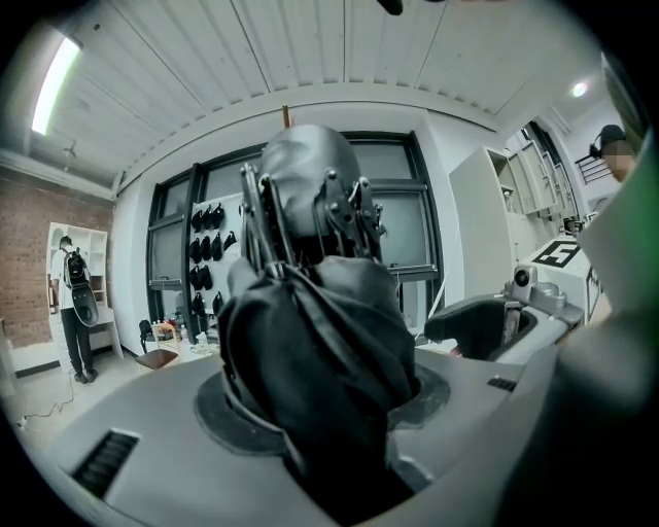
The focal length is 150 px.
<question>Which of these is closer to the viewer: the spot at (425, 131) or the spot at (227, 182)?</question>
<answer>The spot at (425, 131), it seems.</answer>
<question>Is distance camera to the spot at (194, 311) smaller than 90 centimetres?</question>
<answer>No.</answer>
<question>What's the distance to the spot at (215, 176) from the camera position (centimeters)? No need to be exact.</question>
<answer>The camera is 158 centimetres from the spot at (215, 176).</answer>
